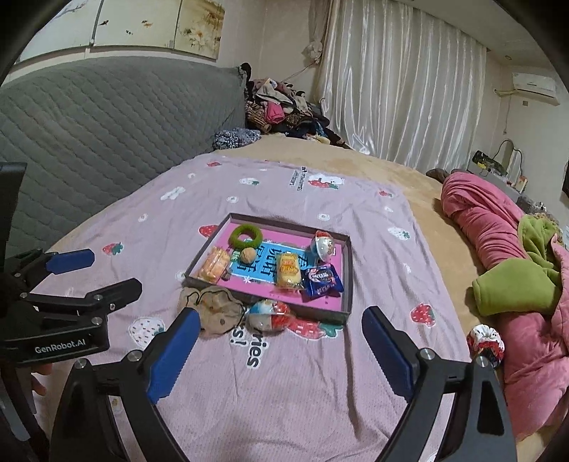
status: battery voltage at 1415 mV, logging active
Relative to the camera, is pixel column 225, row 387 nearer than the tray at column 346, row 281? Answer in JSON.
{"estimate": true}
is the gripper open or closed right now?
it's open
Estimate depth: pixel column 283, row 337. (in centimeters) Answer in JSON.
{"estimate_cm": 32.2}
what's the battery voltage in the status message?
the battery voltage is 1415 mV.
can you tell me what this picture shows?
a gripper is held over a bed with a patterned sheet, where a tray of small items sits with a couple more things next to it, and there are piles of fabric around the room.
Pixel column 318, row 294 or pixel column 385, row 272, farther from camera? Answer in JSON.
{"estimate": "pixel column 385, row 272"}
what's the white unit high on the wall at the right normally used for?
cooling the room
How far back from the lens is pixel column 222, row 92 (centimeters)? Answer in JSON.
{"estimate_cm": 115.4}
